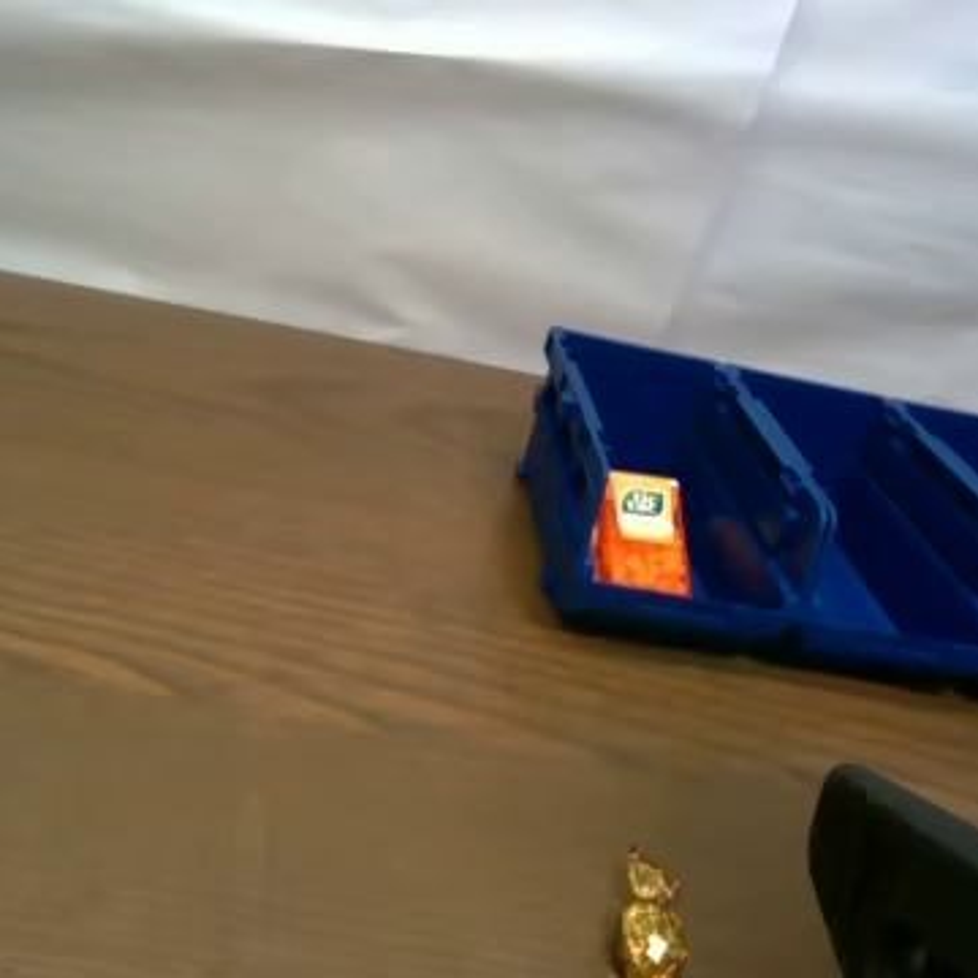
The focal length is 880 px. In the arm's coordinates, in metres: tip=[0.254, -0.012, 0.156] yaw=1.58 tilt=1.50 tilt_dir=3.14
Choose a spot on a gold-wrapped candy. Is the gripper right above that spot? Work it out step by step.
Gold-wrapped candy: at (650, 933)
Spot straight below the gripper: below the image
Error right in the image ≈ 0.111 m
Error up in the image ≈ 0.098 m
Image right, in the arm's axes = (cos(yaw), sin(yaw)) = (cos(1.58), sin(1.58)) = (-0.009, 1.000)
Image up, in the arm's axes = (-sin(yaw), cos(yaw)) = (-1.000, -0.009)
Move = error right × image right + error up × image up = 0.111 × (-0.009, 1.000) + 0.098 × (-1.000, -0.009) = (-0.099, 0.110) m
Goal = tip + move = (0.254, -0.012) + (-0.099, 0.110) = (0.155, 0.098) m
Distance to move = √((-0.099)² + 0.110²) = 0.148 m
Lined up (within 0.02 m)? 0.148 ≥ 0.02, so no
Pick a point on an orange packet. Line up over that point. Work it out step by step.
Orange packet: at (639, 552)
Spot straight below the gripper: below the image
Error right in the image ≈ 0.128 m
Error up in the image ≈ 0.260 m
Image right, in the arm's axes = (cos(yaw), sin(yaw)) = (cos(1.58), sin(1.58)) = (-0.009, 1.000)
Image up, in the arm's axes = (-sin(yaw), cos(yaw)) = (-1.000, -0.009)
Move = error right × image right + error up × image up = 0.128 × (-0.009, 1.000) + 0.260 × (-1.000, -0.009) = (-0.261, 0.126) m
Goal = tip + move = (0.254, -0.012) + (-0.261, 0.126) = (-0.007, 0.114) m
Distance to move = √((-0.261)² + 0.126²) = 0.290 m
Lined up before the move (within 0.02 m)? 0.290 ≥ 0.02, so no
